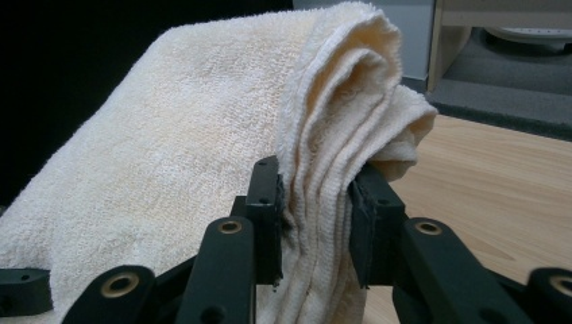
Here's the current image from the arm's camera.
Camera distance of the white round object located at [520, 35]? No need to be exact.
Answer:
Depth: 141 cm.
